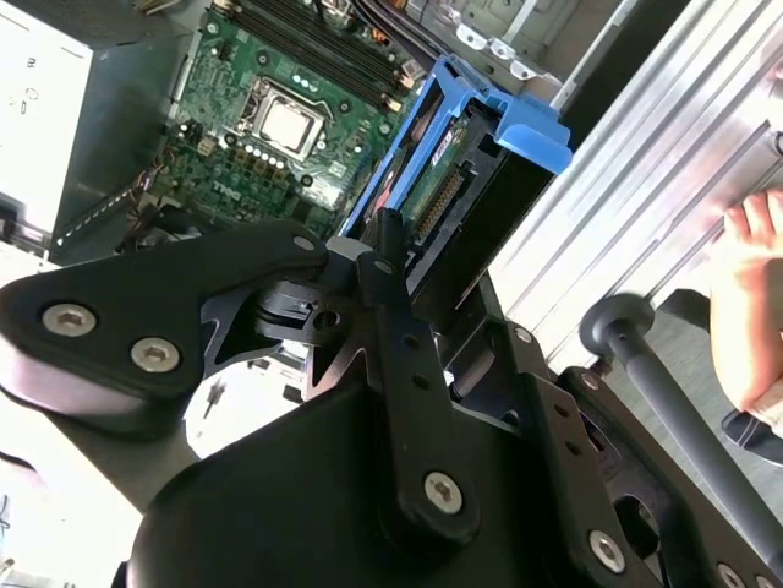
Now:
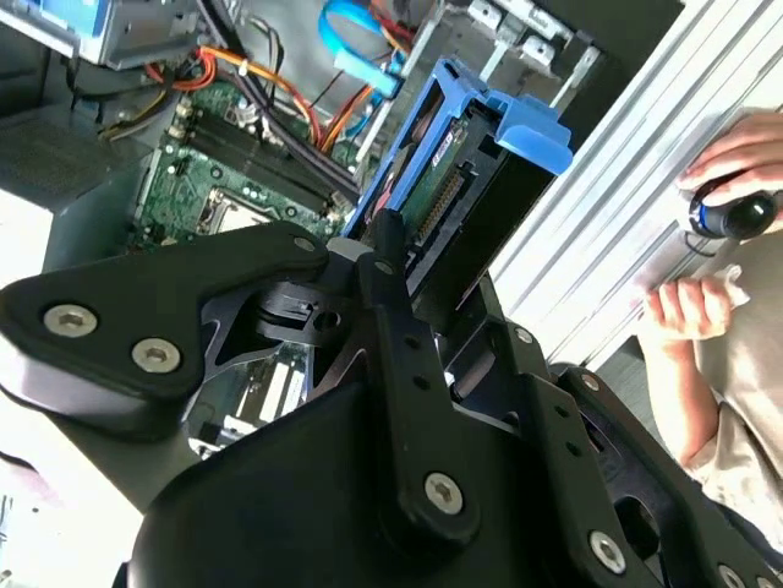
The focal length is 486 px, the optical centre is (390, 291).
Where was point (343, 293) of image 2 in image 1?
on the gripper
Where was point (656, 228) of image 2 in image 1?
[742, 132]
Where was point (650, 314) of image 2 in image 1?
[732, 230]
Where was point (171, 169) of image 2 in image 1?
[214, 52]
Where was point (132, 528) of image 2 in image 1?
on the gripper
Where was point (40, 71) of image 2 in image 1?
out of view
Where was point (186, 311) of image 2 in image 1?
on the gripper
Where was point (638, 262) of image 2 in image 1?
[718, 173]
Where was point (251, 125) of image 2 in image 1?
out of view
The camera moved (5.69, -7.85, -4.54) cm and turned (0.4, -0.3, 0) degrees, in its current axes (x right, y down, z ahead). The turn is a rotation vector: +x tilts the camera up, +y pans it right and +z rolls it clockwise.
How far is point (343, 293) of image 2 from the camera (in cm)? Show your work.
Match in image 1: it moves with the camera, so can't triangulate
Depth ≈ 10.9 cm
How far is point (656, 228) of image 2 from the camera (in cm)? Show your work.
Match in image 1: (742, 132)
Lens distortion: small
Corrected for the turn = (742, 132) rotated by (-0.4, 0.3, 0) degrees = (745, 135)
Disparity in y = 135 - 228 = -93 px
Pixels from centre = 135 - 291 = -156 px
Depth = (focal length * move down - pixels from centre * move ahead) / disparity = (486 * (-7.85) - (-156) * (-4.54)) / (-93) = (-3815.1 - 708.24) / (-93) = -4523.34 / (-93) = 48.6 cm
